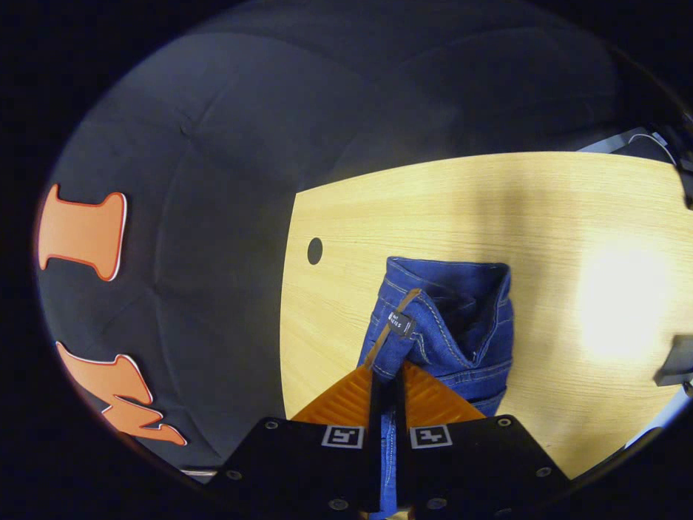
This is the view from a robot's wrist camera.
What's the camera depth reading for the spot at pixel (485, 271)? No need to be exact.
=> approx. 8 inches
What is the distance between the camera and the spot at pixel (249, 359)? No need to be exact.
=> approx. 18 inches
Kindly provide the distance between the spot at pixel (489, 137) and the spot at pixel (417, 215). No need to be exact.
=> approx. 16 inches
